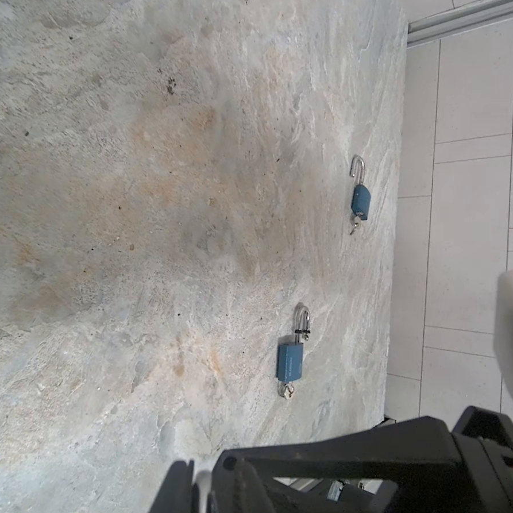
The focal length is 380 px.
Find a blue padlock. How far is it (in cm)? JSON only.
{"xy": [361, 196], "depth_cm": 55.1}
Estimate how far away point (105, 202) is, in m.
0.232
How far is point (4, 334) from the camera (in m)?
0.190
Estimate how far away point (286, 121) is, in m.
0.398
